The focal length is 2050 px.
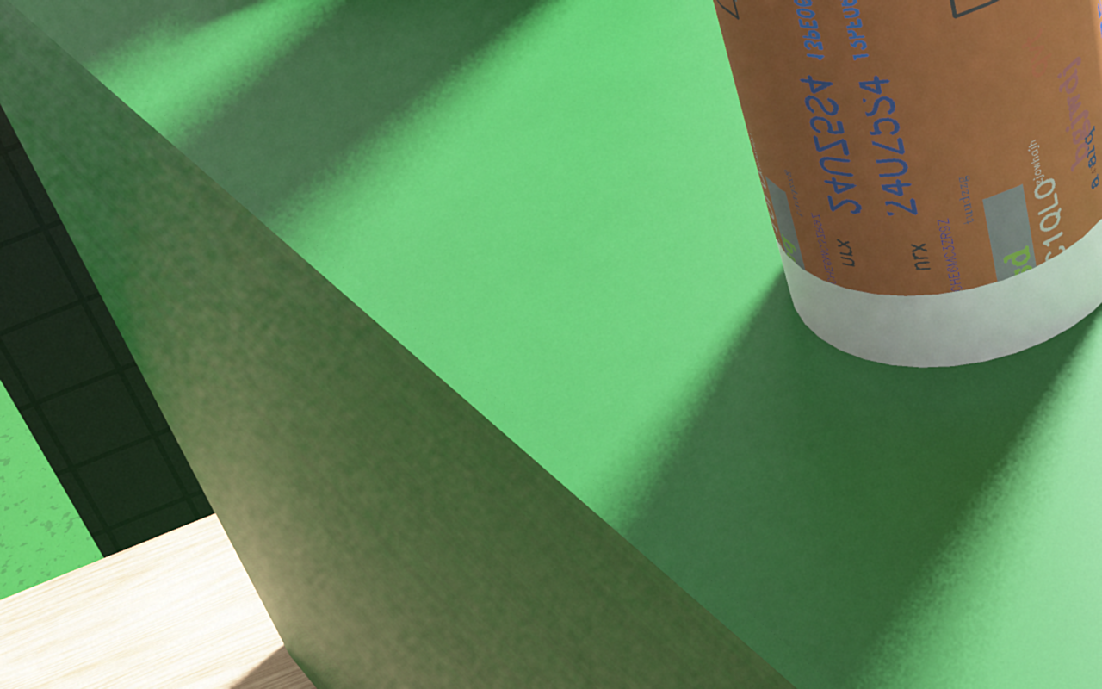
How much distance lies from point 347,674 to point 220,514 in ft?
0.313

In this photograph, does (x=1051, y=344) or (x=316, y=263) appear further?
(x=316, y=263)

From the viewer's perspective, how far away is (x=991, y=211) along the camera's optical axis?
310 mm

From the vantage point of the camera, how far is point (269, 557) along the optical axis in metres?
0.711

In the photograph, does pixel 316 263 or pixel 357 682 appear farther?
pixel 357 682

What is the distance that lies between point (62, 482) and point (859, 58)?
1078mm

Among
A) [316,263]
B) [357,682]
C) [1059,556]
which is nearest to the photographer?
[1059,556]

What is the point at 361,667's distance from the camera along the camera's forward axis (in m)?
0.663

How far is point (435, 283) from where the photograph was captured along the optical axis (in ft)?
1.268

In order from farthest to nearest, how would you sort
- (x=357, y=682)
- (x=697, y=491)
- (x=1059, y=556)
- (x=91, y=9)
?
(x=357, y=682)
(x=91, y=9)
(x=697, y=491)
(x=1059, y=556)

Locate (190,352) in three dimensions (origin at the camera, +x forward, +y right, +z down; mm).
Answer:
(605, -106, 2)

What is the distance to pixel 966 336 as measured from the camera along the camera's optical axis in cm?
32.4

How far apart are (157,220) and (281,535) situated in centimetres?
15.7

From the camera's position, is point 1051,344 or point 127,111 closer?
point 1051,344

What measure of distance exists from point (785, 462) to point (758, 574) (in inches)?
0.94

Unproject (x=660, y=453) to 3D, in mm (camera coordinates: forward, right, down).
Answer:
(332, 18, 18)

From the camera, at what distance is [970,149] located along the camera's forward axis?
303mm

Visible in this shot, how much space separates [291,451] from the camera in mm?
547

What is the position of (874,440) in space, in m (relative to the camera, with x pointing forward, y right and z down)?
(0.320, 0.050, 0.015)

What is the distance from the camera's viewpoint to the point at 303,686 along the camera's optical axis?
2.658 ft

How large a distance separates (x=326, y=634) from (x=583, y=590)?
0.346m

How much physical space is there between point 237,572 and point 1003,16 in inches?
24.89

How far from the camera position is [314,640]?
0.728 meters
